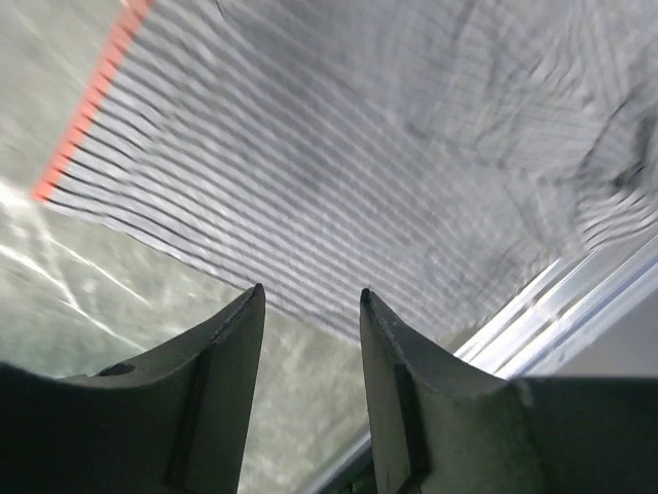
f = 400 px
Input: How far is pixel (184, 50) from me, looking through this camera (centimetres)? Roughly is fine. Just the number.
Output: 16
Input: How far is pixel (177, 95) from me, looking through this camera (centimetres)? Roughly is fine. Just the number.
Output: 17
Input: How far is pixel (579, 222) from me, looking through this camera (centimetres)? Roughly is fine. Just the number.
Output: 21
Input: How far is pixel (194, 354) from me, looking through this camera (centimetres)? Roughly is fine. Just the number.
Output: 8
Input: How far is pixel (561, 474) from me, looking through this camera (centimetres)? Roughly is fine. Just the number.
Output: 3
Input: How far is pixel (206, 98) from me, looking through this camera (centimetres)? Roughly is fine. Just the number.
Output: 17
